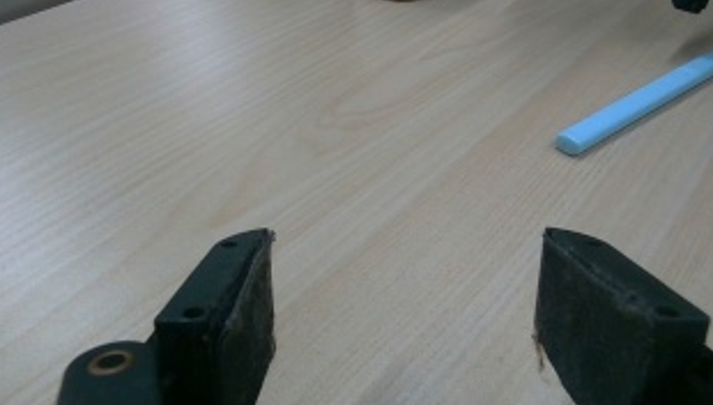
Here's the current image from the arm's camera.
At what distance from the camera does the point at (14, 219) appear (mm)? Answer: 207
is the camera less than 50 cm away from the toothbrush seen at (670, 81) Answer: yes
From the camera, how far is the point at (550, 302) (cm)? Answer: 9.5
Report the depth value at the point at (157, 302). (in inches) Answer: 6.5
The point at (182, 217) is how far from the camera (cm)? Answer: 19.8
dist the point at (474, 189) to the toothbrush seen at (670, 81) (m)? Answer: 0.116
